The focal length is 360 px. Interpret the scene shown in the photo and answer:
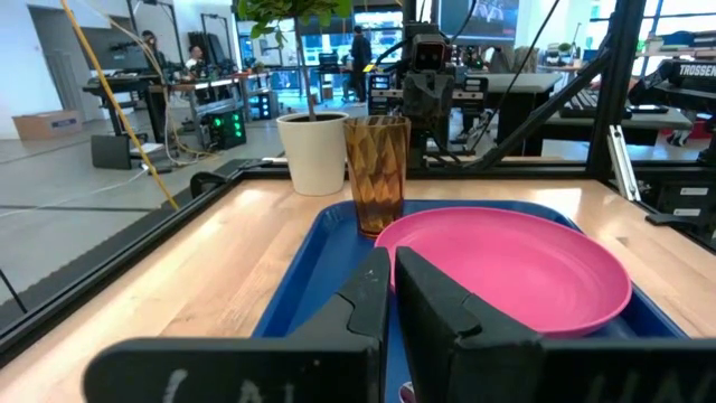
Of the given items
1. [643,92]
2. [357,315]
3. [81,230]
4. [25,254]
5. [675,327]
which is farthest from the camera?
[81,230]

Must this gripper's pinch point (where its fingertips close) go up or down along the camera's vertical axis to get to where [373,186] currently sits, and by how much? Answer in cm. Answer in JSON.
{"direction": "up", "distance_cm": 4.5}

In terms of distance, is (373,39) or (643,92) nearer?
(643,92)

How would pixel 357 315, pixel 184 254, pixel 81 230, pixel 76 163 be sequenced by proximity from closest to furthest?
pixel 357 315 < pixel 184 254 < pixel 81 230 < pixel 76 163

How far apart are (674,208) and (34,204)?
14.253 ft

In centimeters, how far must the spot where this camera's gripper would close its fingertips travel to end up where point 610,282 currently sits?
32.7

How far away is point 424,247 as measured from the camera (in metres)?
0.45

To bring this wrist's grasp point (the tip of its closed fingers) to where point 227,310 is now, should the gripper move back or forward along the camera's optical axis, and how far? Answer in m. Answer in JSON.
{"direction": "forward", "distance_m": 0.266}

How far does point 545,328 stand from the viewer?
0.31 meters

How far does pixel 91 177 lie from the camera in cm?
389.5

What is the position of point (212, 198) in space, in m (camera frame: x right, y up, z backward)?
(-0.276, 0.013, -0.669)

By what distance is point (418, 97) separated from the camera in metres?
0.53

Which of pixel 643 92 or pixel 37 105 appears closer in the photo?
pixel 643 92

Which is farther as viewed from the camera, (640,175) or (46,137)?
(46,137)

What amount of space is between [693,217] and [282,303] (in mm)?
827

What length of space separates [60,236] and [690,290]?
10.875 ft

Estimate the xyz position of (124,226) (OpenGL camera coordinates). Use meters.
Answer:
(-1.767, -0.157, -2.686)

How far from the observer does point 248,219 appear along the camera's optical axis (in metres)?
0.59

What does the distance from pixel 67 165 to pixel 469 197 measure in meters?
5.36

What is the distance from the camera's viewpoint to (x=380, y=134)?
0.47 meters

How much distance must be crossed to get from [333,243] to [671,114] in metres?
0.99

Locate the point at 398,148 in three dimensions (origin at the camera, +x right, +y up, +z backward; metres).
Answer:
(0.051, 0.077, -0.486)

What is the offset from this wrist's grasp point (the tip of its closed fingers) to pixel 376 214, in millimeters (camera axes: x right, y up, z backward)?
(12, 7, -400)

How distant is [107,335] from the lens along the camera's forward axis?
0.34 m

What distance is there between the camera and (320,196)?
0.68 metres

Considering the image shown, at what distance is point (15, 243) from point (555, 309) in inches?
132.61

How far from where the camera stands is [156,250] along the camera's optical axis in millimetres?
504
